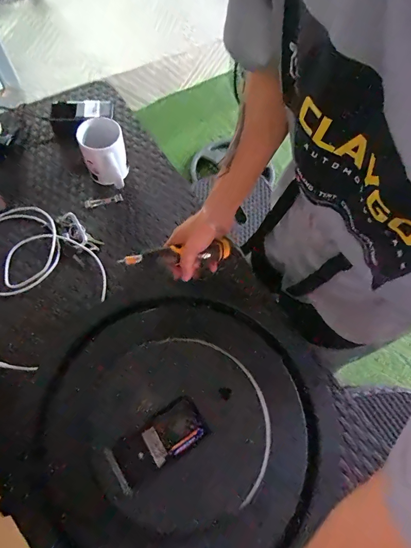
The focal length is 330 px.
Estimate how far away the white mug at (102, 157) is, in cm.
64.1
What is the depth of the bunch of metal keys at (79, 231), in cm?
62.5
